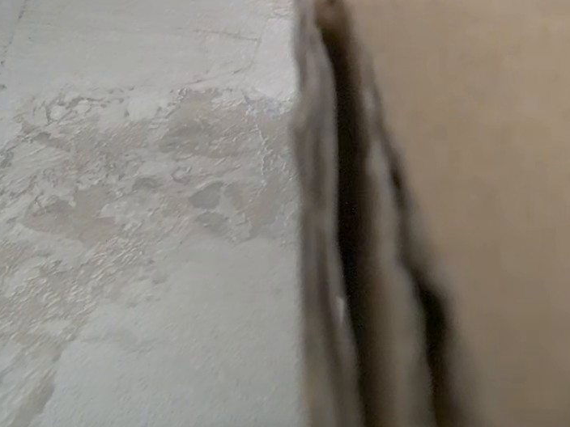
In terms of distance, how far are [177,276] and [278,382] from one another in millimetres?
55

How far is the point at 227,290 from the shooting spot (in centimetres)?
20.8

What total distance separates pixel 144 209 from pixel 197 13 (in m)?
0.127

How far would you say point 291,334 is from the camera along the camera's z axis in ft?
0.644

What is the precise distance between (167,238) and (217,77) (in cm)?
9.0

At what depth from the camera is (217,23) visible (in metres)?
0.298

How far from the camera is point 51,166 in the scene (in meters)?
0.249

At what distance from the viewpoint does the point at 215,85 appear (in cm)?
27.0

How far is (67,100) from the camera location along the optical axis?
0.892 feet

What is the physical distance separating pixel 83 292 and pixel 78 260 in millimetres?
14

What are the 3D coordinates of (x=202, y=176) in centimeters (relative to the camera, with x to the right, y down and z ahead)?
(-3.4, -1.6, 23.9)

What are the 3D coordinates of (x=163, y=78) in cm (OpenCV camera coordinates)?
(-6.0, -6.4, 27.6)

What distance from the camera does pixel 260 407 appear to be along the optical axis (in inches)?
7.25

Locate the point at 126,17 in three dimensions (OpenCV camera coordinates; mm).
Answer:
(-88, -104, 307)

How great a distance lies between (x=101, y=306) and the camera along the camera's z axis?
0.687 ft

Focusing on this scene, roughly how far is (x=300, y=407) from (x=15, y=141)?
0.566 ft

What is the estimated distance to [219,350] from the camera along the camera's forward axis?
0.642 feet
